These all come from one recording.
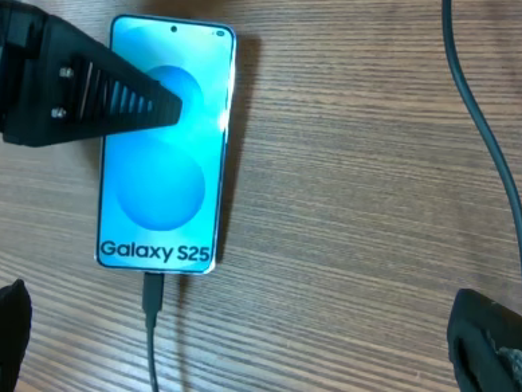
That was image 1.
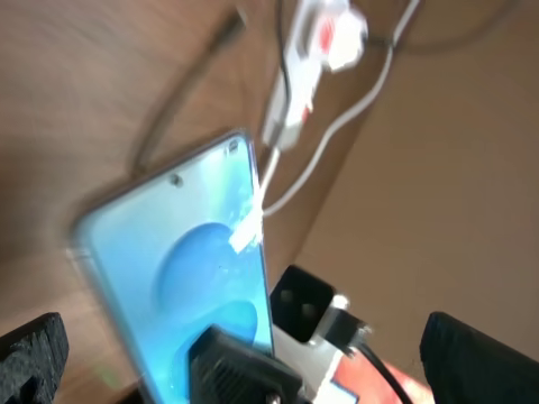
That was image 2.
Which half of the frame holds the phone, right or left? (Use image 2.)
left
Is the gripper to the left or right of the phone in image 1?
right
